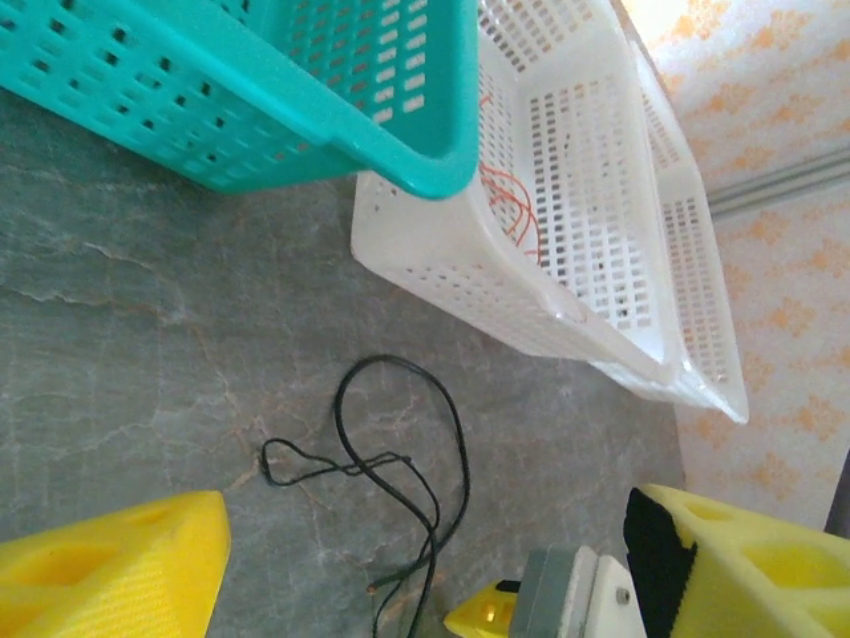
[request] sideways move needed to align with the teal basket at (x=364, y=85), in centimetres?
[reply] Left: 2.6 centimetres
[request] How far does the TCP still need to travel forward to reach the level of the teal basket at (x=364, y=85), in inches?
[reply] 6.4 inches
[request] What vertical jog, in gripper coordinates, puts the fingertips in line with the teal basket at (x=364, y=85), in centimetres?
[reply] Up: 6.6 centimetres
